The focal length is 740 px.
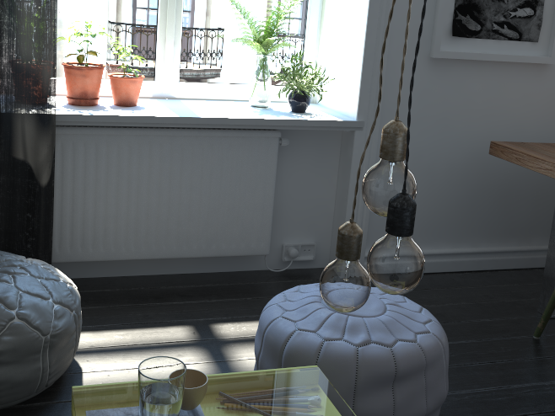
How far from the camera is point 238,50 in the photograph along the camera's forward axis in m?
3.64

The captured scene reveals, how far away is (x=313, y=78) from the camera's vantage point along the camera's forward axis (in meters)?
3.44

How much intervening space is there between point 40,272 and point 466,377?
61.1 inches

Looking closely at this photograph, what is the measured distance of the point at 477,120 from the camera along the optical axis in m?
3.64

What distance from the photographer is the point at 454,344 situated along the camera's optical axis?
3.03 m

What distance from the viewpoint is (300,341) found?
2.16 m

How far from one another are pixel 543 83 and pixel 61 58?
2351 mm

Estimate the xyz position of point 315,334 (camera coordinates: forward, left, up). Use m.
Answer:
(2.18, -0.11, -0.36)

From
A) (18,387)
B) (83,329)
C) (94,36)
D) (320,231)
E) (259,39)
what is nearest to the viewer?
(18,387)

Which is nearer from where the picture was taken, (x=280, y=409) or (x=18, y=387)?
(x=18, y=387)

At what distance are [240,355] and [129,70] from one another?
1335 millimetres

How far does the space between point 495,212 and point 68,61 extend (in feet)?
7.30

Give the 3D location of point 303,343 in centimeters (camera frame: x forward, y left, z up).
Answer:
(216, -7, -38)

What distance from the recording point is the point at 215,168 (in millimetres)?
3289

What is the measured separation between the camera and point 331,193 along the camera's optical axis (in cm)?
362

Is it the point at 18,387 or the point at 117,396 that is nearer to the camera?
the point at 18,387

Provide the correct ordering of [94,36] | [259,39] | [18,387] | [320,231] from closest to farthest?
[18,387] → [94,36] → [259,39] → [320,231]

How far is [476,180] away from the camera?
3.74 meters

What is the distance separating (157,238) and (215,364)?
0.80m

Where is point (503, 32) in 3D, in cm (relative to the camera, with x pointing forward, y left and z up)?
(355, -108, 84)

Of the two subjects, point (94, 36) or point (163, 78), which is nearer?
point (94, 36)

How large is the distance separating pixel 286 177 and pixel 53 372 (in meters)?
1.54

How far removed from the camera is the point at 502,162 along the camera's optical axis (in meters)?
3.76
